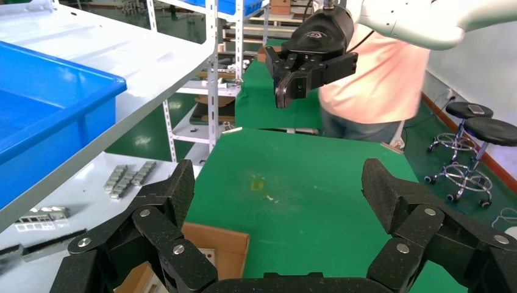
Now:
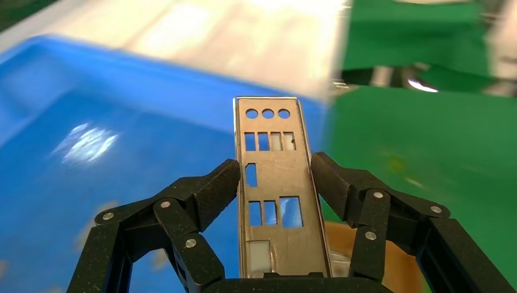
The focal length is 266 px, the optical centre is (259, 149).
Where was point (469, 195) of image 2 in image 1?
[312, 206]
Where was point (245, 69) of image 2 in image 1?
hidden
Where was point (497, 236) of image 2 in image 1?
[327, 236]
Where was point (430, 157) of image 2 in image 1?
[288, 179]
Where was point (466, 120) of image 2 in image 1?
[323, 154]
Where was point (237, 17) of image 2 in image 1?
[116, 49]
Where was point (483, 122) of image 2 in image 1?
[336, 156]
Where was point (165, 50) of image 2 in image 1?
hidden
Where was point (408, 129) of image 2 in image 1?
[276, 159]
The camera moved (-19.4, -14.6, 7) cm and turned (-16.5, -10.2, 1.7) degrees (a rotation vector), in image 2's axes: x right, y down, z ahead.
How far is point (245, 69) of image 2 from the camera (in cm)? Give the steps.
In image 1: hidden, so can't triangulate
Depth ≈ 40.3 cm
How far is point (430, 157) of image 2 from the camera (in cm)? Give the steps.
In image 1: (288, 179)
Lens distortion: small
Without the rotation = (288, 179) rotated by (16.5, 10.2, -1.7) degrees = (338, 100)
Shift in x = 338 − 430 = -92 px
Pixels from centre = 338 − 259 = 79 px
Depth = (focal length × move right − pixels from centre × move ahead) ÷ shift = (266 × (-19.4) − 79 × 7) ÷ (-92) = (-5160.4 − 553) ÷ (-92) = -5713.4 ÷ (-92) = 62.1 cm
